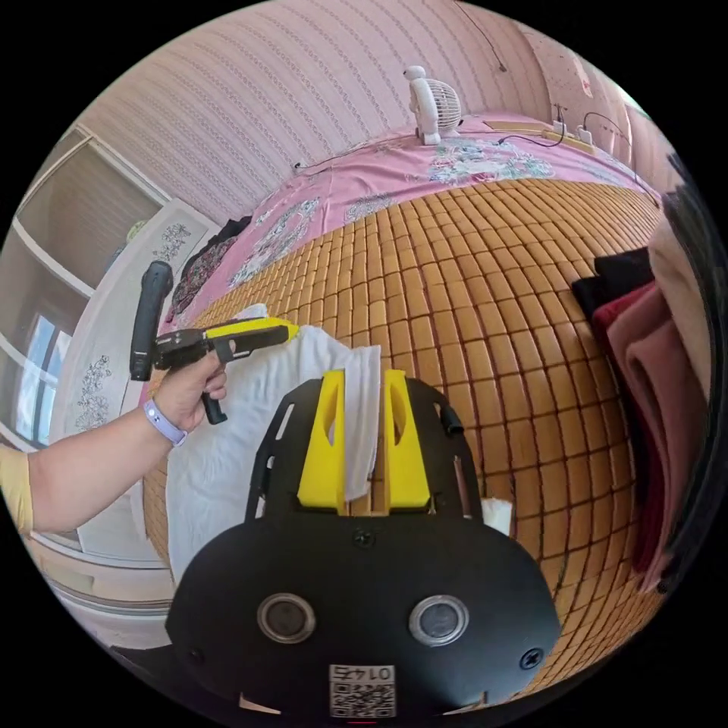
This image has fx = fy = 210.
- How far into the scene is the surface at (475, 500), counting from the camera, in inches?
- About 2 inches.
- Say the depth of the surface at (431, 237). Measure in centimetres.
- About 25 centimetres.
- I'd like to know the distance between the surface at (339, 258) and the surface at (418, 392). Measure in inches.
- About 12 inches.
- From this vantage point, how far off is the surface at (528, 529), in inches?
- About 4 inches.
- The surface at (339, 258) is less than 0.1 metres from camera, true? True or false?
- False.
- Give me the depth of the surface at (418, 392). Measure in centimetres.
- About 10 centimetres.
